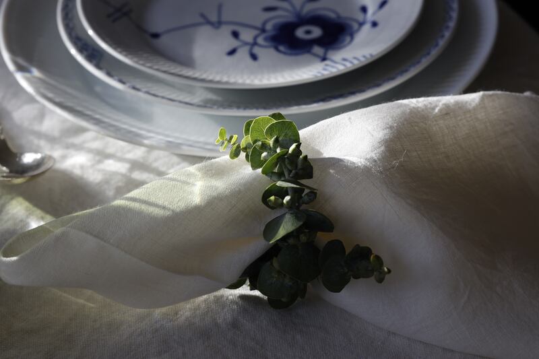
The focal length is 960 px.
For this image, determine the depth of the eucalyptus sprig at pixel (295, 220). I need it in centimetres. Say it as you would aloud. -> forty-seven centimetres
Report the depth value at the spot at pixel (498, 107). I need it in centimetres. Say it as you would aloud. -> fifty-seven centimetres
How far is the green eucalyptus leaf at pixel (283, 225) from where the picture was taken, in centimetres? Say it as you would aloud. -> forty-seven centimetres
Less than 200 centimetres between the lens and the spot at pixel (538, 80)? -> yes
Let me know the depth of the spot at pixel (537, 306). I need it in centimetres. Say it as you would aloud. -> fifty centimetres
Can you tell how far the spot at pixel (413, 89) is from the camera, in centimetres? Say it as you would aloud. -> sixty-seven centimetres
